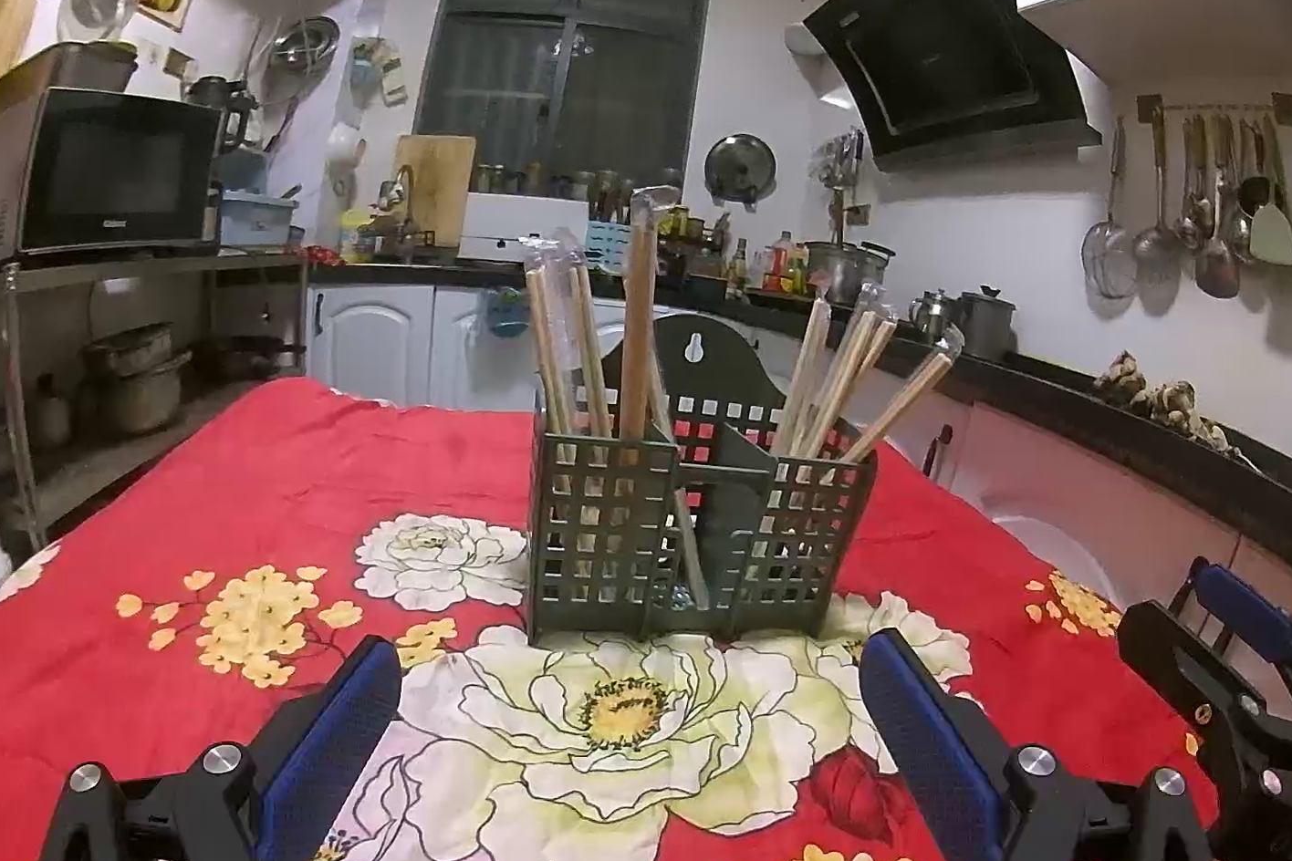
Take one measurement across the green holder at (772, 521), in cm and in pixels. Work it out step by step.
True size ≈ 17.5 cm
Edge pixels: (701, 318), (701, 632)
Size in pixels = 632 − 318 = 314 px
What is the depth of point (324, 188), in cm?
161.0
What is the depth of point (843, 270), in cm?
132.2
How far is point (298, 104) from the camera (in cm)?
141.4
